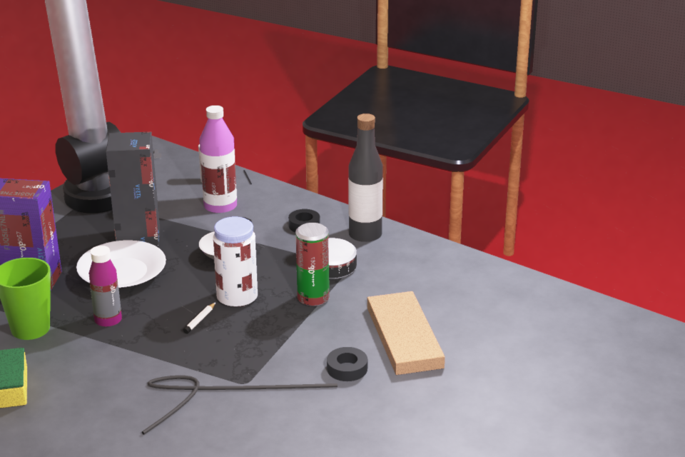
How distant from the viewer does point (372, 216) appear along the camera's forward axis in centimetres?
227.0

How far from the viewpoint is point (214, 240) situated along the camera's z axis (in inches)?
81.51

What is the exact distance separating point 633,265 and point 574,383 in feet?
4.879

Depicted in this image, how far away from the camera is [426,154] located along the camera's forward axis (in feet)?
9.550

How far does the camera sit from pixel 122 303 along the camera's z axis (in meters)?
2.129

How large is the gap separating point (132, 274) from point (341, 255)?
0.359 m

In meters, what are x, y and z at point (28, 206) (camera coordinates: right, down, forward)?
(-0.508, -0.035, 2.079)

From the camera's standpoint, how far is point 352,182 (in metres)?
2.247

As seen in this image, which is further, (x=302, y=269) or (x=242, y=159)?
(x=242, y=159)

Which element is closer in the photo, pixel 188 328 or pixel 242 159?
pixel 188 328

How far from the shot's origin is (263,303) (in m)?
2.127

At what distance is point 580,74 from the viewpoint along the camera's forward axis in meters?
4.314

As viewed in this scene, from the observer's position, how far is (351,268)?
2.193m

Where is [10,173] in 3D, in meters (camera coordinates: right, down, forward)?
(-0.984, -0.164, 3.811)

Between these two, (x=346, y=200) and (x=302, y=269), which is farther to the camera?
(x=346, y=200)

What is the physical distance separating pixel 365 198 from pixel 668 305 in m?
1.251

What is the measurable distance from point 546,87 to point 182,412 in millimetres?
2704
